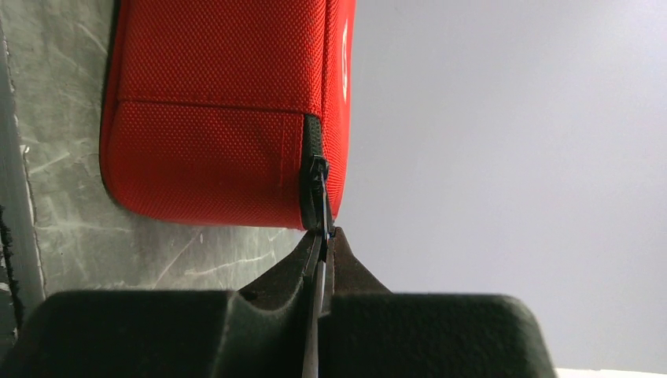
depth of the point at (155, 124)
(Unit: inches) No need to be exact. 5 inches
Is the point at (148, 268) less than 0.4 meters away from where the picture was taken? Yep
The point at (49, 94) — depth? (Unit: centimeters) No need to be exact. 11 centimeters
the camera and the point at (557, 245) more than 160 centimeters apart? Nope
